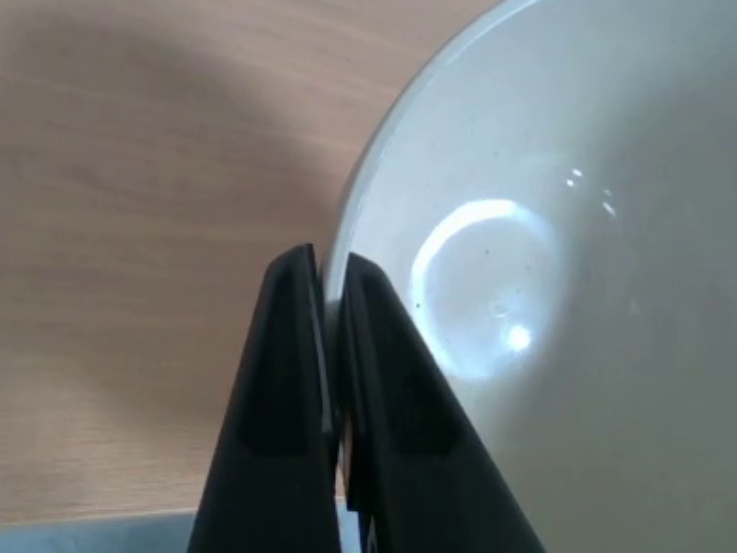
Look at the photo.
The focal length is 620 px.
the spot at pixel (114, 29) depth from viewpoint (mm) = 238
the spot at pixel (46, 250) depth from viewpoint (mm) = 185
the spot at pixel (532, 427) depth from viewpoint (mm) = 178
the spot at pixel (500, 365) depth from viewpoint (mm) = 180
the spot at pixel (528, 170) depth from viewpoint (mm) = 170
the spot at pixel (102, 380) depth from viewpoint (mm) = 179
